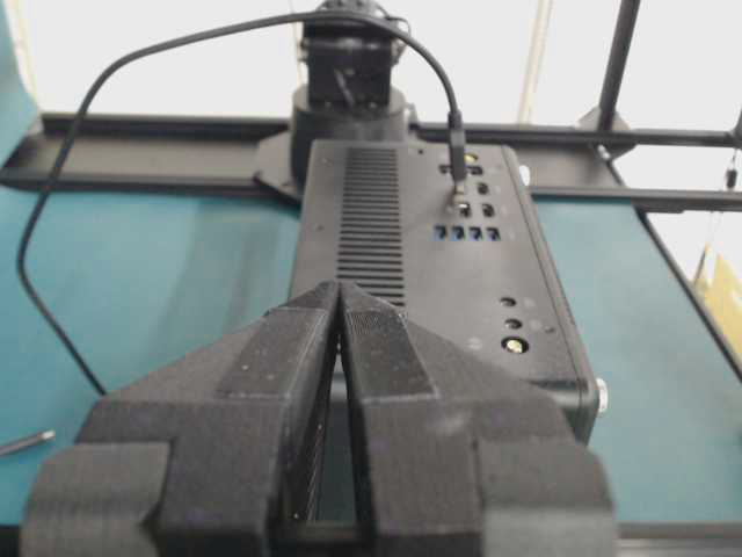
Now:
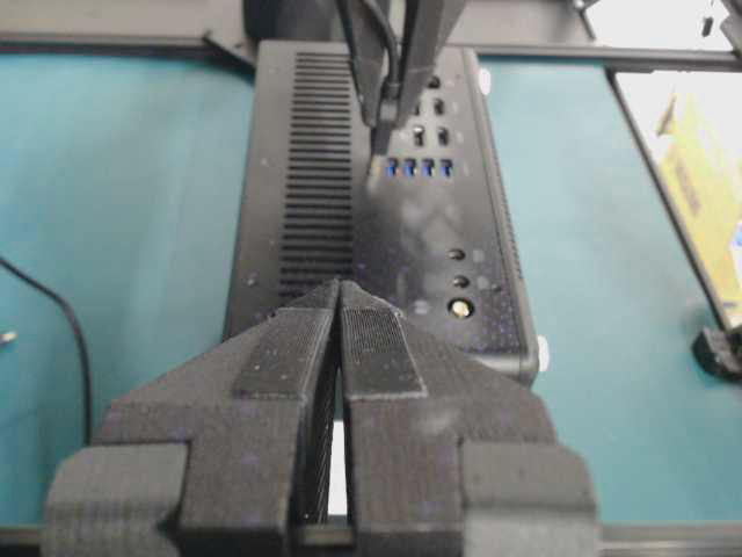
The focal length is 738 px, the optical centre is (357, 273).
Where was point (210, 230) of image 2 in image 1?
hidden
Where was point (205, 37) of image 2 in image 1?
[255, 177]
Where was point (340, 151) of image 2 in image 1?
[389, 220]
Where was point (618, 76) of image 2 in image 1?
[649, 215]
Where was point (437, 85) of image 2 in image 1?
[480, 172]
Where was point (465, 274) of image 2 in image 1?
[517, 318]
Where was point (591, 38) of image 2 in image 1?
[620, 184]
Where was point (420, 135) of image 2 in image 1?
[465, 209]
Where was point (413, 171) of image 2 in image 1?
[460, 236]
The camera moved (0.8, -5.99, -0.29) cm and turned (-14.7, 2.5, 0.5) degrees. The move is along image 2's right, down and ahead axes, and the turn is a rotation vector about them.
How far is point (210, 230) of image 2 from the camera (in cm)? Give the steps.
Match in image 1: hidden, so can't triangulate
Depth ≈ 57.3 cm
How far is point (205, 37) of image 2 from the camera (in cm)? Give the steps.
Match in image 1: (255, 177)
Lens distortion: small
Corrected for the turn = (255, 177) rotated by (14.7, -2.5, -0.5) degrees = (212, -27)
Shift in y = -27 − 37 = -64 px
Pixels from centre = -27 − 273 = -300 px
Depth = (focal length × move down − pixels from centre × move ahead) / shift = (738 × (-5.99) − (-300) × (-0.29)) / (-64) = (-4420.62 − 87) / (-64) = -4507.62 / (-64) = 70.4 cm
